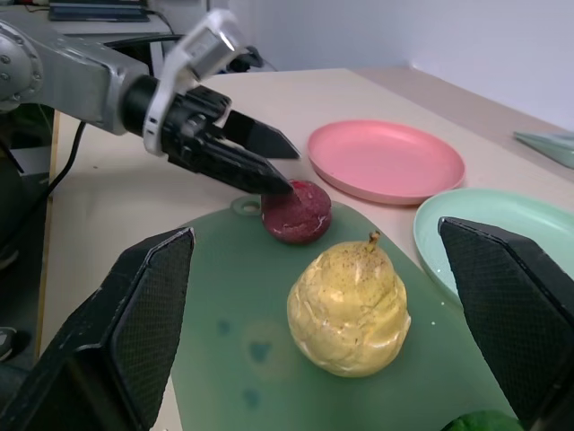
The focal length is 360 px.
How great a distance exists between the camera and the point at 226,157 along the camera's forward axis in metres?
0.26

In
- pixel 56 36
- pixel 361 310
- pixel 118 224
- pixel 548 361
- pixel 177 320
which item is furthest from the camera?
pixel 118 224

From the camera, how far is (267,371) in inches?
8.80

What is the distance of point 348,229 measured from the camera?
0.34 metres

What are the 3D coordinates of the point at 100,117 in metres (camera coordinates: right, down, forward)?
(-0.143, -0.077, 0.274)

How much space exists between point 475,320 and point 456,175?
36.6cm

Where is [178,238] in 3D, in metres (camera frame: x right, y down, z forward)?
(-0.026, 0.006, 0.088)

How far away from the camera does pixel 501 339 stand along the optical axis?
7.3 cm

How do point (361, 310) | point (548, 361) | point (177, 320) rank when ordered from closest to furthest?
point (548, 361) < point (177, 320) < point (361, 310)

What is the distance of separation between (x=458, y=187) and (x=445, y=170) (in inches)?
1.01

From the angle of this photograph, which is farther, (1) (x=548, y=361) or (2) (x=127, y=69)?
(2) (x=127, y=69)

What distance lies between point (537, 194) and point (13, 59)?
524 mm

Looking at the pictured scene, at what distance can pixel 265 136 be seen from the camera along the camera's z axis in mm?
349

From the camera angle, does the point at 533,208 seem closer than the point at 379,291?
No

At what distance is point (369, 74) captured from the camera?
0.80 metres

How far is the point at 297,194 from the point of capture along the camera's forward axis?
0.961ft

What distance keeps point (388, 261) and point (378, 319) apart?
3.1 cm

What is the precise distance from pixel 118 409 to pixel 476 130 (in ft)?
2.09

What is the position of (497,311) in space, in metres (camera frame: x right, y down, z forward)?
(0.045, 0.020, 0.074)

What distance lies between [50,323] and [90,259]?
61 mm

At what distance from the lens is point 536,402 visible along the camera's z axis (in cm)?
6.4

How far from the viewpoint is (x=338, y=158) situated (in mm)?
456

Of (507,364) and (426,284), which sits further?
(426,284)
